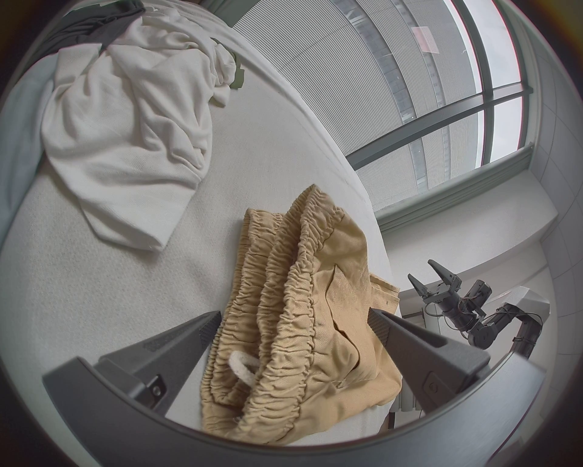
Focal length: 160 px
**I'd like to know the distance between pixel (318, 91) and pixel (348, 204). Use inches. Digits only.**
37.7

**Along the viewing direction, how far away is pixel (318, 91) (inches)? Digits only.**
32.8

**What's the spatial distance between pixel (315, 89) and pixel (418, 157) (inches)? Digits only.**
42.2

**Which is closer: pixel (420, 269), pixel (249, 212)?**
pixel (249, 212)

